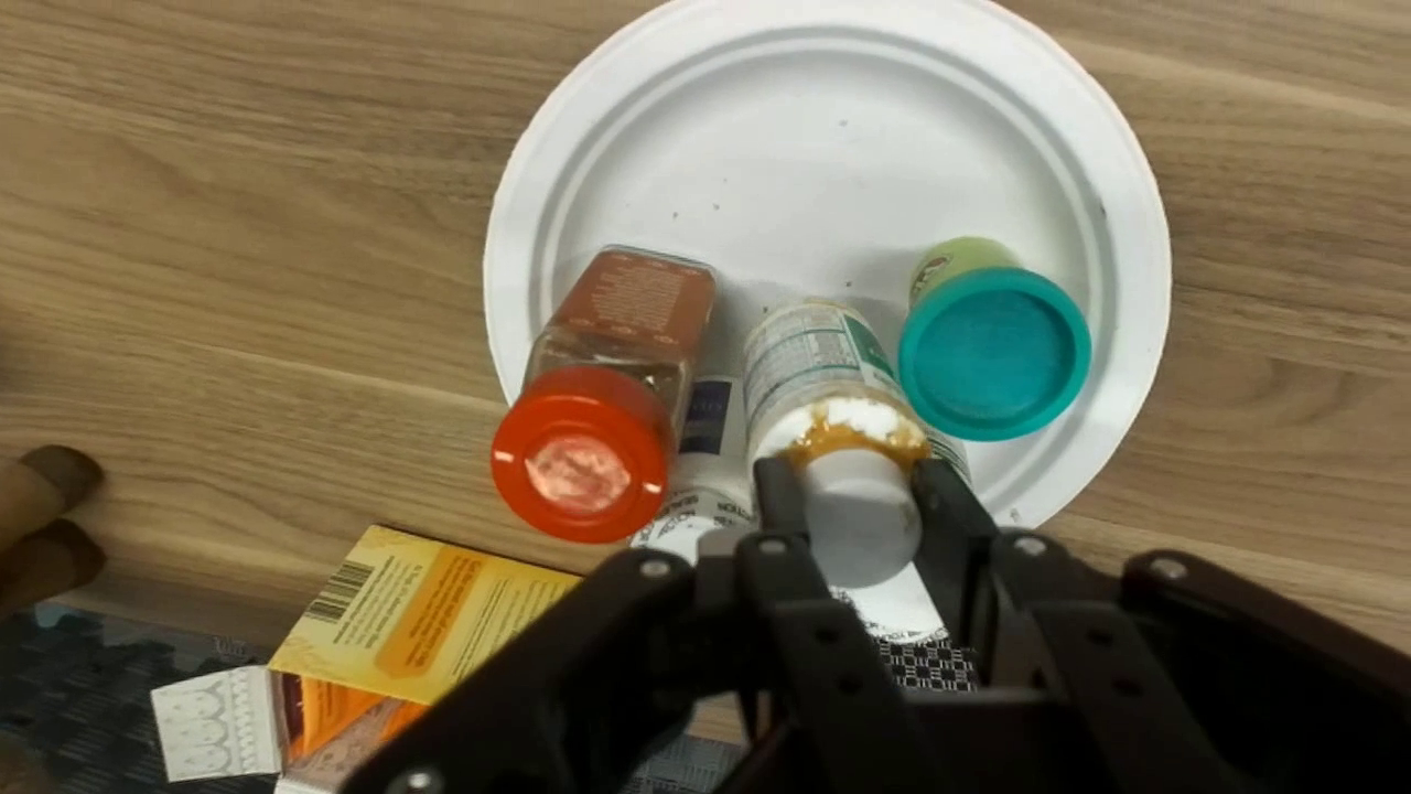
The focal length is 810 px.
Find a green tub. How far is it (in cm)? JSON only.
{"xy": [995, 353], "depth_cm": 22.3}
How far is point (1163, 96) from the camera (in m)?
0.237
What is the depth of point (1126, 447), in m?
0.293
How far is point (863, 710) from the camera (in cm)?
8.4
